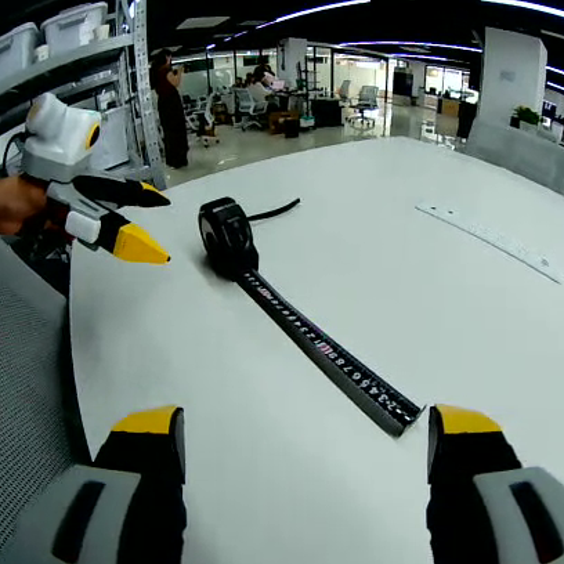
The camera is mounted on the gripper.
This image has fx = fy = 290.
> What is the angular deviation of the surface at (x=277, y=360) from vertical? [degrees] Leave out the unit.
90
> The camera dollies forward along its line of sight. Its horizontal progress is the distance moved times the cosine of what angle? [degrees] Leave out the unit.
39
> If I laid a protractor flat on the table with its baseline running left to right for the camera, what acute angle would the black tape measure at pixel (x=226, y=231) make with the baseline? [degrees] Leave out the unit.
52
